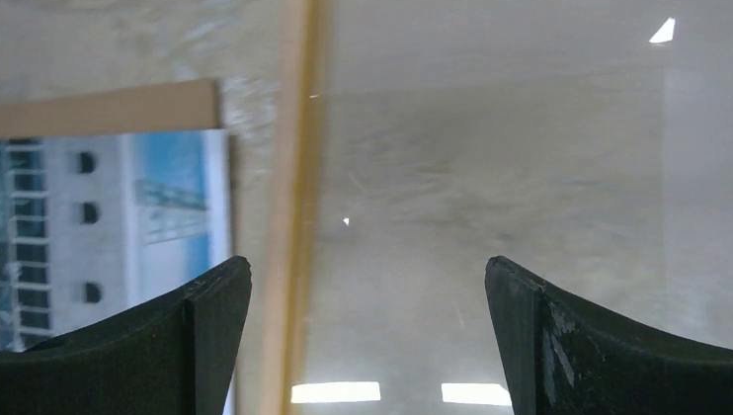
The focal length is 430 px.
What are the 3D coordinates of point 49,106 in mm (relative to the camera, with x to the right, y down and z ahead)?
(-241, -77, 330)

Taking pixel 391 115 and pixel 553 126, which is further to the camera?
pixel 391 115

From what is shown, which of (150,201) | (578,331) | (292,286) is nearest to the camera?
(578,331)

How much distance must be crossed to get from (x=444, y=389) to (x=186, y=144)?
230mm

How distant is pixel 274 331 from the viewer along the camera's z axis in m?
0.283

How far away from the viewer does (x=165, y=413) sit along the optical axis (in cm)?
8.8

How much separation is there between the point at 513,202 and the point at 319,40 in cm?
15.3

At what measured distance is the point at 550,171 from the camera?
0.772ft

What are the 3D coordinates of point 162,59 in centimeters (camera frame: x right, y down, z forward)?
(-14.2, -10.3, 30.2)

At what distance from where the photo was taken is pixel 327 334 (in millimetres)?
274

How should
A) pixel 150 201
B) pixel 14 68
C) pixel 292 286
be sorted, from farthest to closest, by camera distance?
pixel 14 68, pixel 150 201, pixel 292 286

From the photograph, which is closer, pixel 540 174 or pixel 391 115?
pixel 540 174

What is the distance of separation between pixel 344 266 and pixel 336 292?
0.018 meters

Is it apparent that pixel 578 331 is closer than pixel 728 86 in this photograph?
Yes

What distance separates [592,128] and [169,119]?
266 mm

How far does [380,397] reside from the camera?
265 mm

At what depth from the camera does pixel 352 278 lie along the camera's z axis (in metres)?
0.268

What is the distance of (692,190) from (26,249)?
0.454 meters

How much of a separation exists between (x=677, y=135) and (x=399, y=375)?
0.668 feet

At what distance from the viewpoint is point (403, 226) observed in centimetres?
25.8

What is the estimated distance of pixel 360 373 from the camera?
269mm

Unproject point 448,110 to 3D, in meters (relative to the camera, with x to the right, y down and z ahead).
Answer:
(0.048, -0.056, 0.249)

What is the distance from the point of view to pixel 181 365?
3.75 inches
